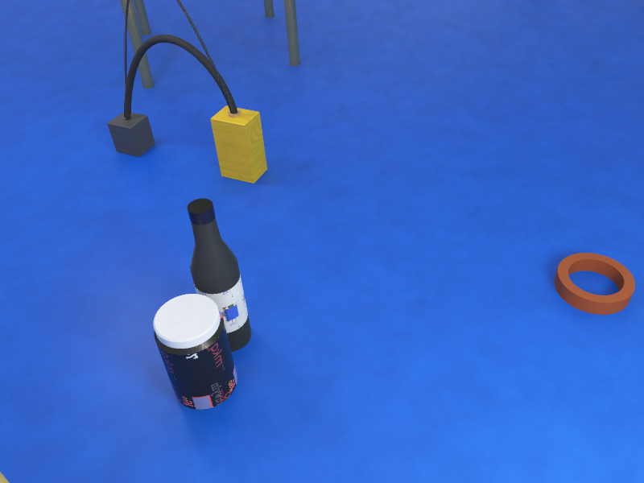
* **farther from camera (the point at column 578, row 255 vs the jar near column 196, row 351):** The point at column 578, row 255
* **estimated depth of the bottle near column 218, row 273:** 28.1in
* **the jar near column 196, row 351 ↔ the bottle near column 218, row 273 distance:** 4.0in
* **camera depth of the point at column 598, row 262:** 34.3in
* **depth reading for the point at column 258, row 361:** 31.0in
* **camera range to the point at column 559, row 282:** 33.4in
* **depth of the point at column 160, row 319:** 26.6in
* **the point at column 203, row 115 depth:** 52.7in
